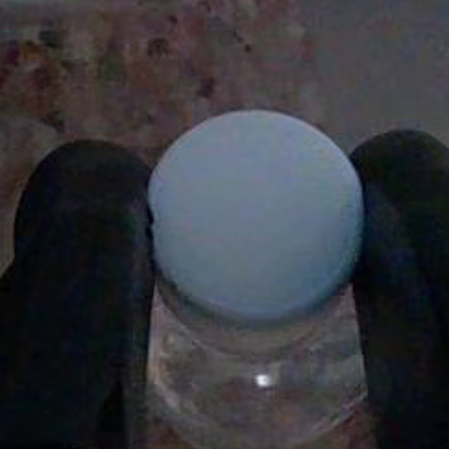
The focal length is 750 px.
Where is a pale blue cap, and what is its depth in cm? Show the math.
Location: (254, 213)
Endpoints: (254, 111), (254, 320)
Size in the image = 320 - 111 = 209 px
Physical size: about 2.6 cm
Depth = focal length * physical size / size in the image = 750 * 2.6 / 209 = 9.3 cm
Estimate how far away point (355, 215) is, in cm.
8.8
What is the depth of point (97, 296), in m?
0.066
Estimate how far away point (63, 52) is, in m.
0.678
